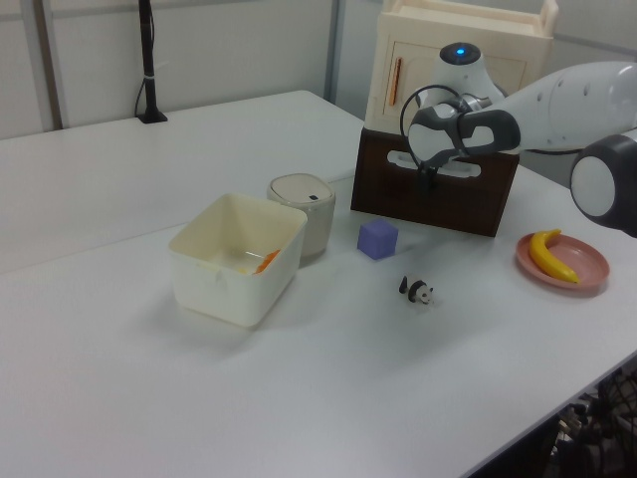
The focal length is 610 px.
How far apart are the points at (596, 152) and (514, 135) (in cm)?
18.3
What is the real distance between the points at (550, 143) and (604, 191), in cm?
18.6
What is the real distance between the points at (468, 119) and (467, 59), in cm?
17.0
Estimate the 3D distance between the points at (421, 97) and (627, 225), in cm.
59.5
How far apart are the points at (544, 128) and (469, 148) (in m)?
0.135
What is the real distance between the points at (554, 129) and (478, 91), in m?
0.244
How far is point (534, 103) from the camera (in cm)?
80.7
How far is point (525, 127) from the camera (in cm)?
82.6
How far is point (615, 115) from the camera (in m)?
0.703
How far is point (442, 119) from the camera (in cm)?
96.4
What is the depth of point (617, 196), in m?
0.642
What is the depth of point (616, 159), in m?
0.642
